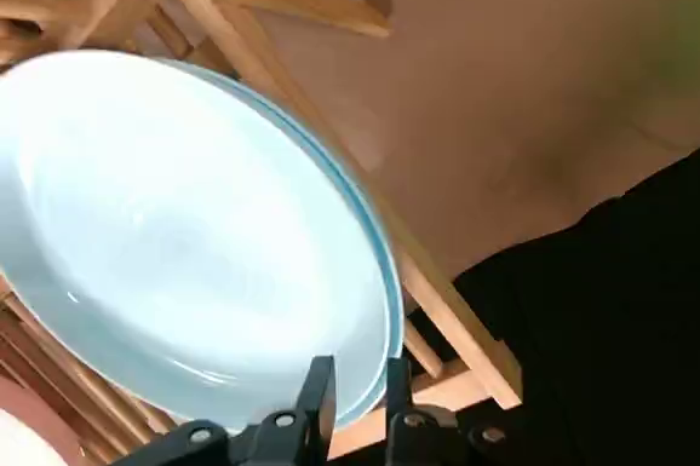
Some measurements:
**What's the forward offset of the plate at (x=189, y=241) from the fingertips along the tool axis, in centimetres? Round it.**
Roughly 5 cm.

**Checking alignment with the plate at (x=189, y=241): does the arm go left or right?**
I'm going with left.

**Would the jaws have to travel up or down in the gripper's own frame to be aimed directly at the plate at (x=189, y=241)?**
Move up.

